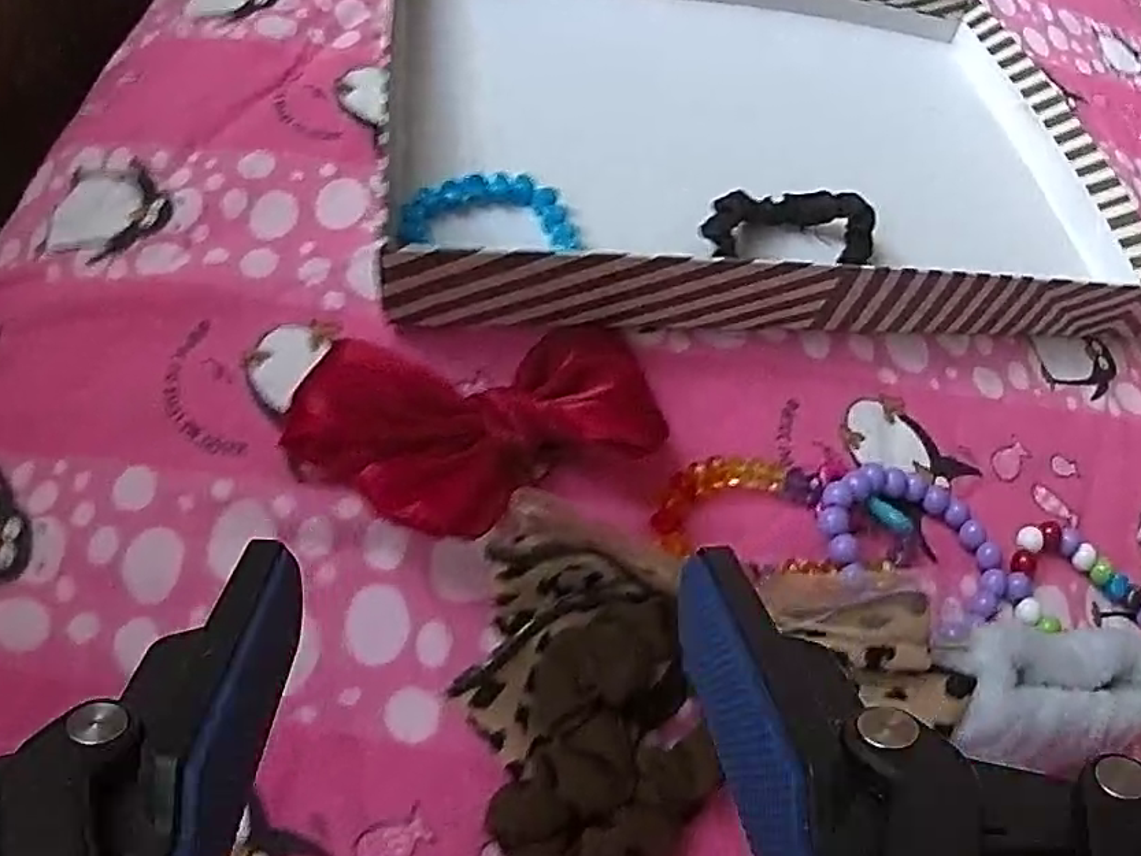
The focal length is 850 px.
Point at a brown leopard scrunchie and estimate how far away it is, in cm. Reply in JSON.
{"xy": [588, 744], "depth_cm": 18.4}
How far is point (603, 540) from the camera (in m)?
0.202
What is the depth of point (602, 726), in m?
0.186
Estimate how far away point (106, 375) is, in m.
0.251
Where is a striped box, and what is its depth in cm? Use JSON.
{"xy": [773, 299], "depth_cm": 26.4}
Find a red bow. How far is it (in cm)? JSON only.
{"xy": [471, 429], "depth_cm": 22.9}
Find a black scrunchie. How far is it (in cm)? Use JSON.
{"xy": [793, 214], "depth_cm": 30.4}
